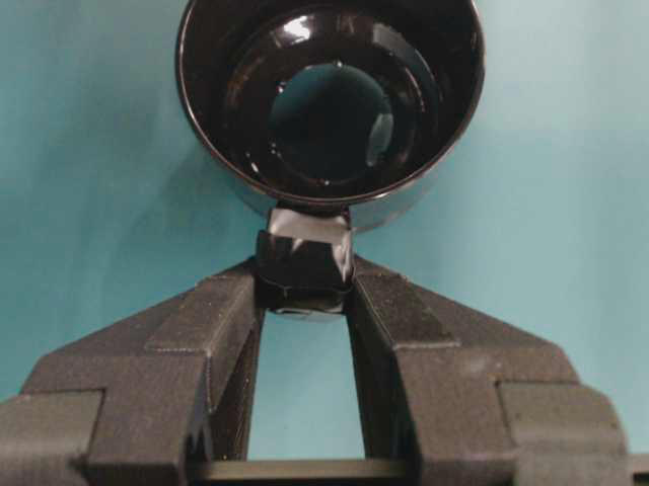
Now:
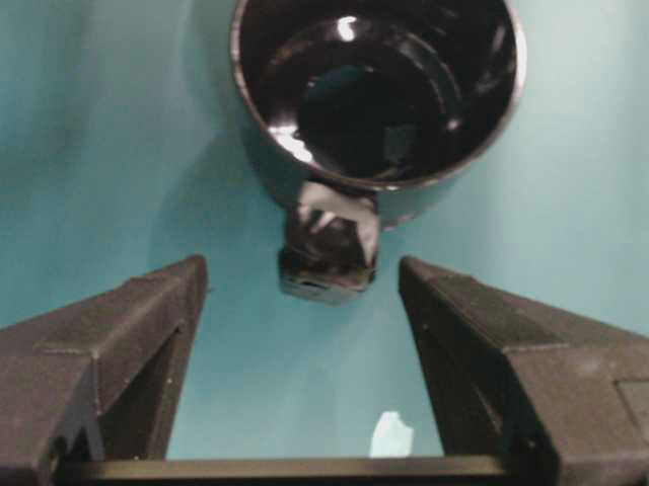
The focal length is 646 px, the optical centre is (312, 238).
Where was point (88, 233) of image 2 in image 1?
out of view
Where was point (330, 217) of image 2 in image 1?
moved
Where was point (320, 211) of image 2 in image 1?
moved
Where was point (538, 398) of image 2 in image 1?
on the gripper
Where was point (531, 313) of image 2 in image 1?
on the gripper
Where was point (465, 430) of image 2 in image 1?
on the gripper
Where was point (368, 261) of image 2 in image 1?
moved
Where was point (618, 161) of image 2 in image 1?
out of view
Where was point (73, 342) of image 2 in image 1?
on the gripper
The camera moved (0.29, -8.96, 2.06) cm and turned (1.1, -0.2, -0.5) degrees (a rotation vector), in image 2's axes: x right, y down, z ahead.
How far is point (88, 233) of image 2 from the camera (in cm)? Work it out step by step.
In image 1: out of view, so can't triangulate
Depth by eye ~ 20.8 cm
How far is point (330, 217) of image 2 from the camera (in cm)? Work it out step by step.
In image 1: it moved, so can't triangulate
Depth by eye ~ 14.3 cm
